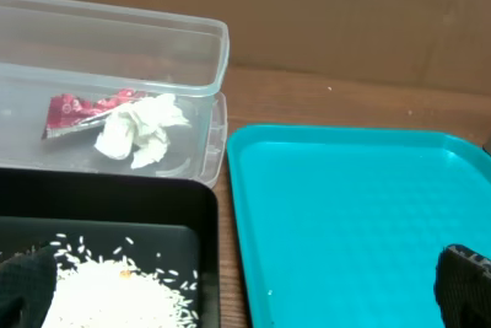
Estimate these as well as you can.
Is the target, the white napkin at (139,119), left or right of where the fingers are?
Left

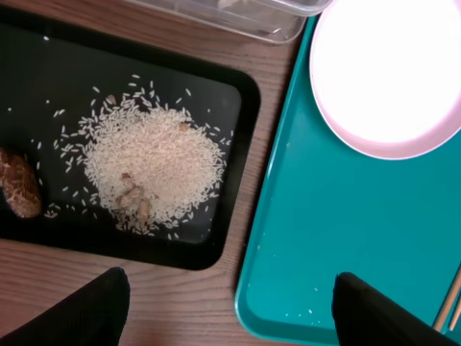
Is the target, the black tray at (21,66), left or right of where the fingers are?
Left

